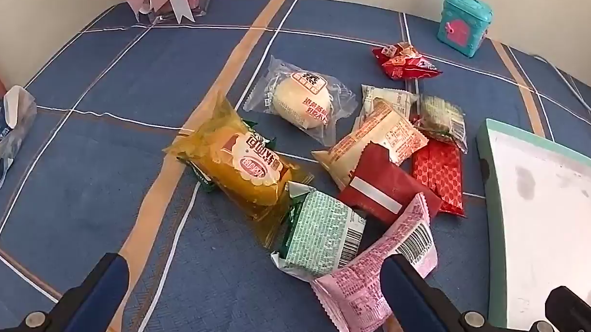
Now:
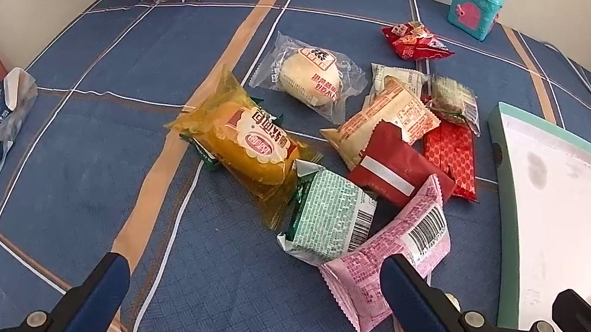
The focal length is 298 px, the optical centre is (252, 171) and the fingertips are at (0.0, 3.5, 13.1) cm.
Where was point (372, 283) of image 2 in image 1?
[361, 296]
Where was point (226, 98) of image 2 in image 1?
[221, 122]
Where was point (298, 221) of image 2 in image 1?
[290, 240]
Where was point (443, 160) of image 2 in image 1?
[430, 178]
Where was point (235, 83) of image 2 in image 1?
[230, 107]
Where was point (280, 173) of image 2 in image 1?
[273, 195]
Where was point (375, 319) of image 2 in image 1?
[365, 331]
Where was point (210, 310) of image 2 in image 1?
[208, 325]
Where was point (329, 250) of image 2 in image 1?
[320, 267]
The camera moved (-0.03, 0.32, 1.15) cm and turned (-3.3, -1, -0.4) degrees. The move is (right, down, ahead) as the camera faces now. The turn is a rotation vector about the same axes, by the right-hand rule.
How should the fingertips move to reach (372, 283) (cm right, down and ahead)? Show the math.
In image 1: (361, 296)
Lens distortion: too large to triangulate
Depth by eye: about 14.6 cm
Right of the camera: about 6.6 cm
Down from the camera: about 6.2 cm
From the fingertips = (right, down, depth) - fingertips = (6.6, 6.2, 14.6) - (0.0, 3.5, 13.1) = (6.6, 2.7, 1.5) cm
Between the fingers? no
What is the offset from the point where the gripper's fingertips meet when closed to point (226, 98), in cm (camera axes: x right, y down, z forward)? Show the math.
In image 1: (221, 122)
Lens distortion: small
With the camera's turn undone = (221, 122) rotated by (3.3, 1, 0.4) degrees = (226, 104)
Disparity in y = 104 - 98 = 6 px, too small to triangulate
Depth by eye: about 19.8 cm
Right of the camera: about -1.8 cm
Down from the camera: about -5.0 cm
From the fingertips = (right, down, depth) - fingertips = (-1.8, -5.0, 19.8) - (0.0, 3.5, 13.1) = (-1.8, -8.5, 6.7) cm
Between the fingers? no
